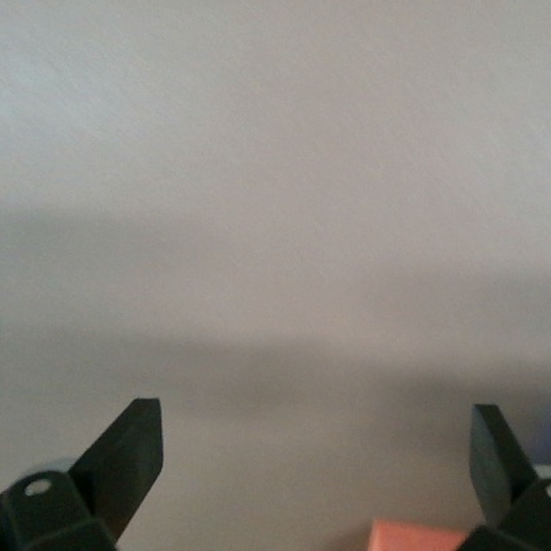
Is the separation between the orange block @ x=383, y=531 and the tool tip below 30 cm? yes
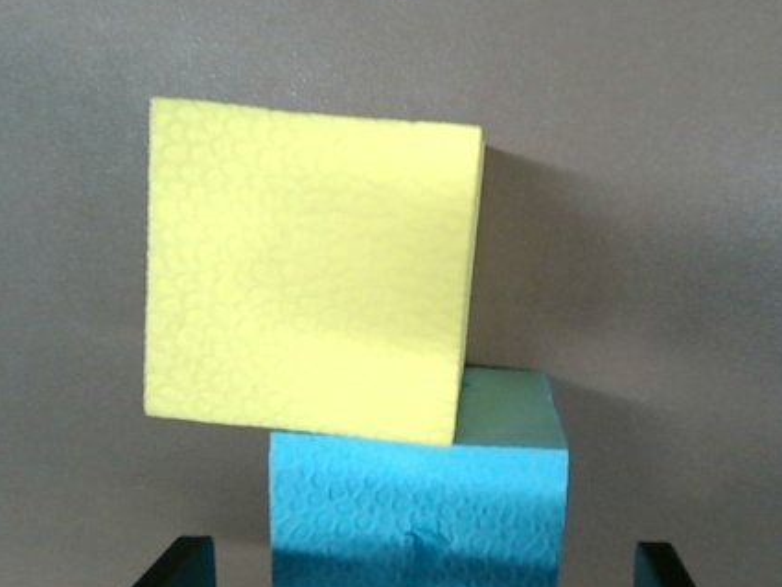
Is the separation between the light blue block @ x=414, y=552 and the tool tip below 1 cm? no
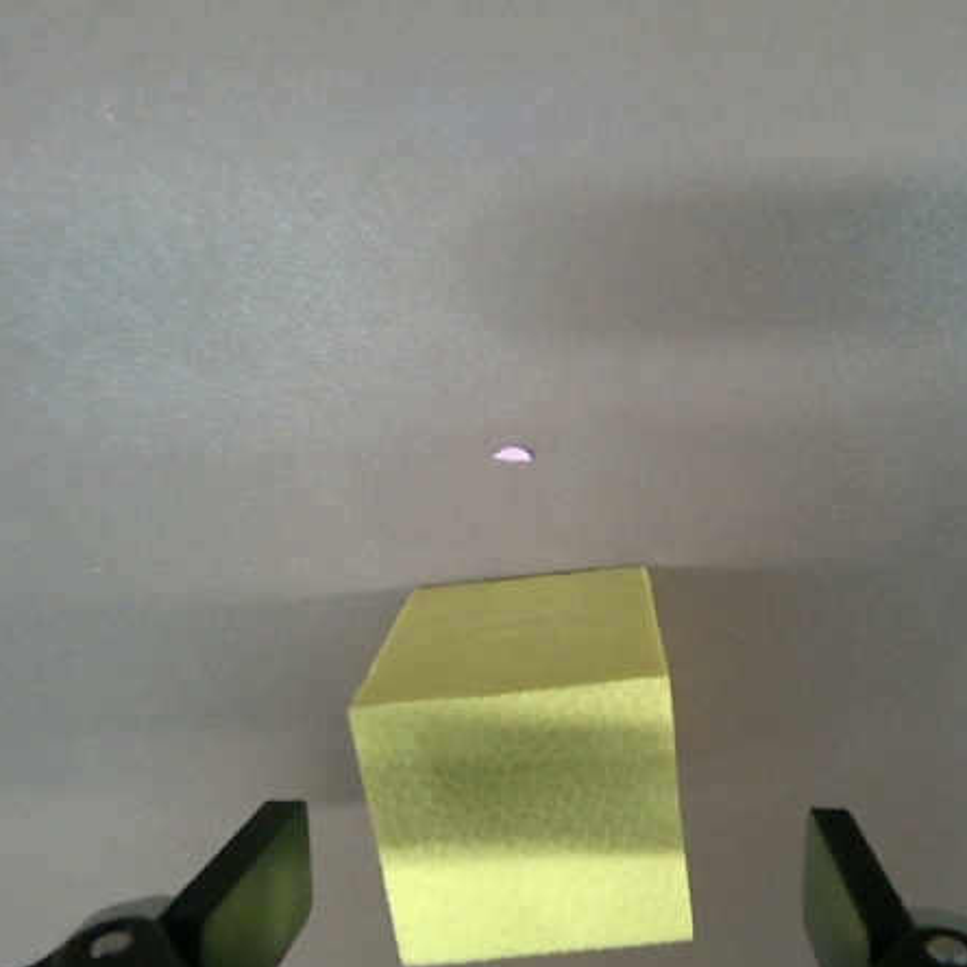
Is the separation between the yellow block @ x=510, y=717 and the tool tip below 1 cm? no
